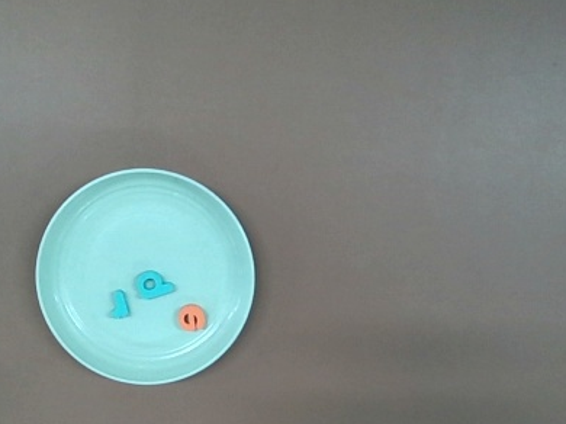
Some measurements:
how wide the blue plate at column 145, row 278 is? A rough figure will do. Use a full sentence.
The estimated width of the blue plate at column 145, row 278 is 8 in.

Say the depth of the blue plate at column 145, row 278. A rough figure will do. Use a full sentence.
The blue plate at column 145, row 278 lies at roughly 21 in from the camera.

